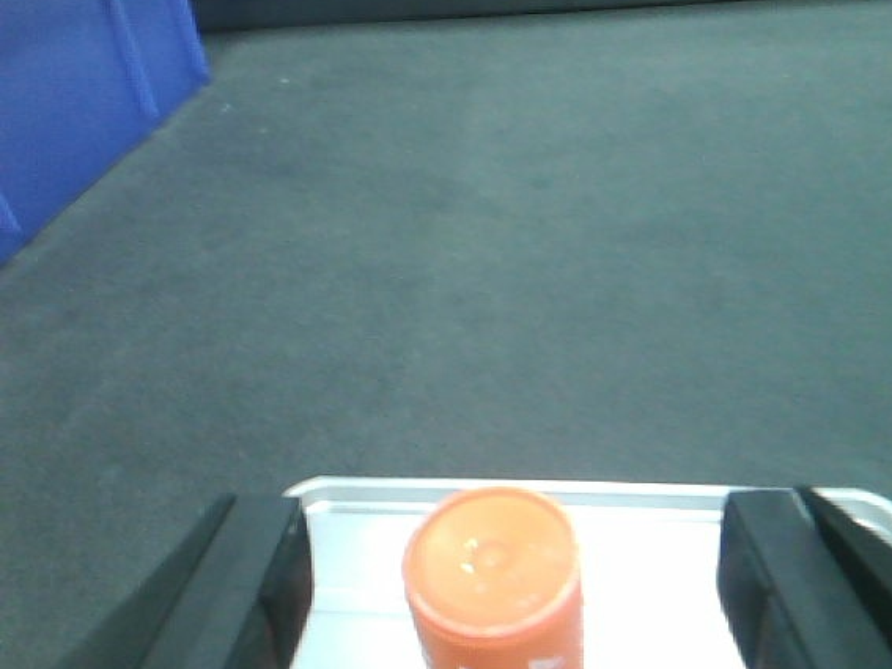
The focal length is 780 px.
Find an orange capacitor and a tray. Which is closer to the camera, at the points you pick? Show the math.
Orange capacitor: pixel (491, 567), depth ≈ 18.2 cm
Tray: pixel (663, 665), depth ≈ 24.4 cm
Depths: 18.2 < 24.4
Closer: orange capacitor
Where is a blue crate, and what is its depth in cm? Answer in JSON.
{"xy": [103, 55], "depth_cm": 57.7}
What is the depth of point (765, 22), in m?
0.73
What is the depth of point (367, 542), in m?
0.29
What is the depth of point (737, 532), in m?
0.10
